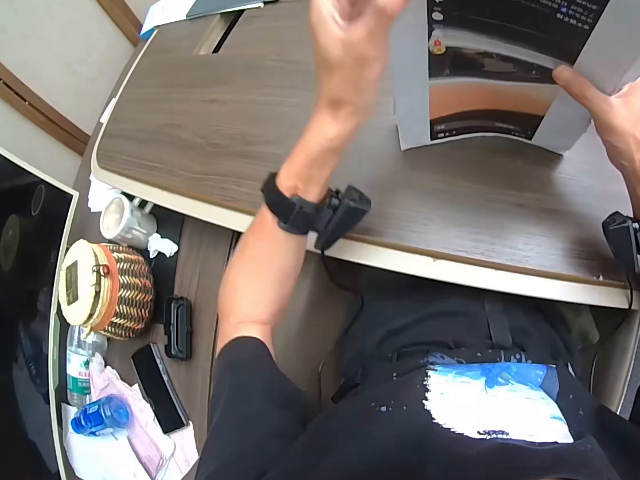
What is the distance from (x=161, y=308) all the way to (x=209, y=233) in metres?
0.175

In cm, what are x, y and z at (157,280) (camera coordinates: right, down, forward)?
(-31.7, 8.1, 62.6)

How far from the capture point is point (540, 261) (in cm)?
34.3

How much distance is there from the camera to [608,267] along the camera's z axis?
1.030ft

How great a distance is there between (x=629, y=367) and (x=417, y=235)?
416 millimetres

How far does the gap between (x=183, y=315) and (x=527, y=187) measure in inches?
22.68

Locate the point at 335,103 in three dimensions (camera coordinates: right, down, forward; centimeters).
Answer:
(0.8, -10.2, 25.1)

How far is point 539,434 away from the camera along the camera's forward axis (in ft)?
0.767

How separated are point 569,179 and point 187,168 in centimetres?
54.5

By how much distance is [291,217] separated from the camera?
31.1cm

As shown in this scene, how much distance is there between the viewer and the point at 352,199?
32.9 cm

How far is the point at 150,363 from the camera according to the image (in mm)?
593

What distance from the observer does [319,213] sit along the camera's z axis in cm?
33.3

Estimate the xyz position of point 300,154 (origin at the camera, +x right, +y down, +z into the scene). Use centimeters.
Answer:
(-1.7, -6.8, 28.1)

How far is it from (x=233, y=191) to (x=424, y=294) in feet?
0.941

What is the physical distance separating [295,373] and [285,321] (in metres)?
0.085

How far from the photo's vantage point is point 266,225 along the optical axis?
0.316m

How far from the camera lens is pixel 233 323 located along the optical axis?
1.144ft
